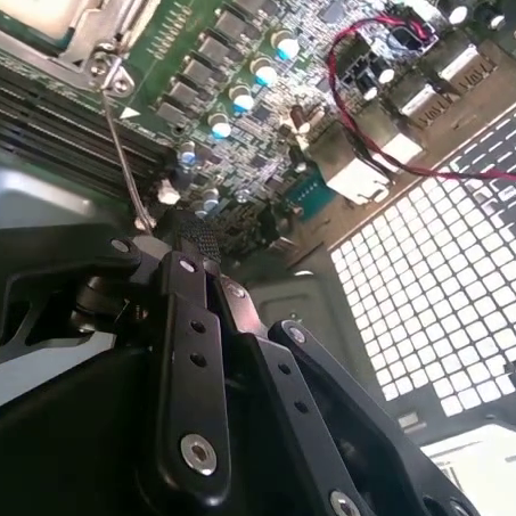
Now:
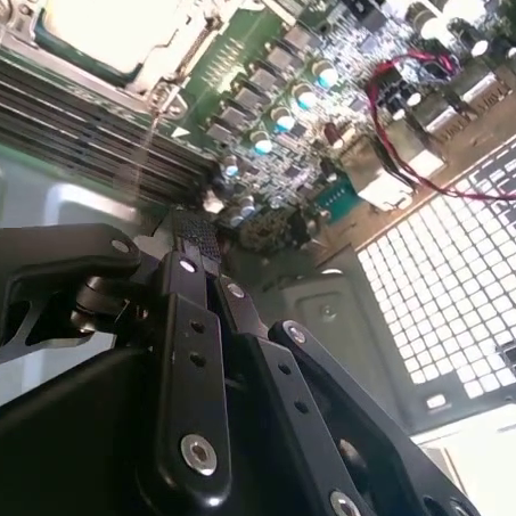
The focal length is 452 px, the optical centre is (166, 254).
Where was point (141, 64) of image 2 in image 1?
[73, 29]
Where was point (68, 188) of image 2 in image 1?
[10, 175]
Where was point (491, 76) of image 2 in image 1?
[472, 49]
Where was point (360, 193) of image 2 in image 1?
[329, 183]
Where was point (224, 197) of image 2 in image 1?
[181, 187]
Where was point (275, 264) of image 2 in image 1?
[246, 266]
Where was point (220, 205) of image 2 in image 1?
[176, 196]
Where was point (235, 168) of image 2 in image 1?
[191, 154]
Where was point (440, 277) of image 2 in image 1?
[417, 277]
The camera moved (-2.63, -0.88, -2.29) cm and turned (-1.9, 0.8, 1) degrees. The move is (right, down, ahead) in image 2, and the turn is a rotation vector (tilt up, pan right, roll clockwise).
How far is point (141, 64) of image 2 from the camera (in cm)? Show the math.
Match in image 1: (73, 29)
Lens distortion: small
Without the rotation = (73, 29) rotated by (1.9, -0.8, -1) degrees = (61, 11)
Shift in x = 61 - 141 = -80 px
Pixels from centre = 61 - 166 = -105 px
Depth = (focal length * move right - pixels from centre * move ahead) / shift = (452 * (-2.63) - (-105) * (-2.29)) / (-80) = (-1188.76 - 240.45) / (-80) = -1429.21 / (-80) = 17.9 cm
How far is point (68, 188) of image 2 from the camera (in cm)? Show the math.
Match in image 1: (10, 175)
Lens distortion: small
Without the rotation = (10, 175) rotated by (1.9, -0.8, -1) degrees = (0, 162)
Shift in x = 0 - 68 = -68 px
Pixels from centre = 0 - 166 = -166 px
Depth = (focal length * move right - pixels from centre * move ahead) / shift = (452 * (-2.63) - (-166) * (-2.29)) / (-68) = (-1188.76 - 380.14) / (-68) = -1568.9 / (-68) = 23.1 cm
